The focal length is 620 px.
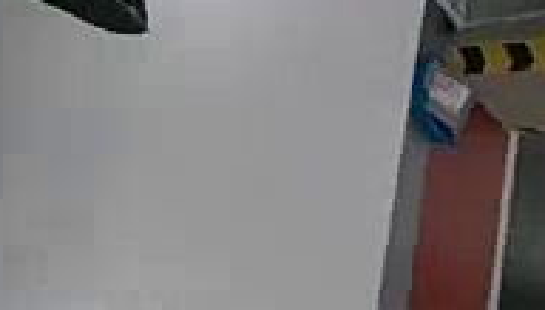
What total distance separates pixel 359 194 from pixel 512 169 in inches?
112.02

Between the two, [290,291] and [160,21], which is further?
[290,291]

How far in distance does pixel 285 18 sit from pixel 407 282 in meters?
1.958

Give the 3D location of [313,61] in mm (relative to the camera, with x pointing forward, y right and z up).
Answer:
(448, 31, 67)

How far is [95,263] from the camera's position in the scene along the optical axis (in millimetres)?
320

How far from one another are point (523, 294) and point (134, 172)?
331.8 cm

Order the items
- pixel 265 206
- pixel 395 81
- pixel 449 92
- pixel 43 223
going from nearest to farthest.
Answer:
pixel 43 223 → pixel 265 206 → pixel 395 81 → pixel 449 92

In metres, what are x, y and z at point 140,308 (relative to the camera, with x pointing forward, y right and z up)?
(0.340, -0.068, -0.081)

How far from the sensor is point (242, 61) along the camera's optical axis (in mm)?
395

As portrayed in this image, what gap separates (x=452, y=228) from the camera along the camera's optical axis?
2527 mm

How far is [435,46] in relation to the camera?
2.350m

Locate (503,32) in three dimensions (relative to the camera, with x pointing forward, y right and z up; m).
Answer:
(2.271, 0.888, 0.473)

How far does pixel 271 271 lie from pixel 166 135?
0.123 metres

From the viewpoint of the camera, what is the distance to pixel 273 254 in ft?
1.373

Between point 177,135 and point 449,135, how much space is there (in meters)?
2.046

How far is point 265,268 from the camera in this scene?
0.412m

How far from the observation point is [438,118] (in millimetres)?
2207

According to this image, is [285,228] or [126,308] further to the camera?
[285,228]

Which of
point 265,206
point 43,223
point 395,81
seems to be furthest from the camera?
point 395,81

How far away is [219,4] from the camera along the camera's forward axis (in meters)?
0.380

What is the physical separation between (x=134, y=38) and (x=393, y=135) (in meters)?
0.265

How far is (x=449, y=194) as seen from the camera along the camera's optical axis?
2492 millimetres

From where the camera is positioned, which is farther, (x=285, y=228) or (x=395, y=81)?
(x=395, y=81)
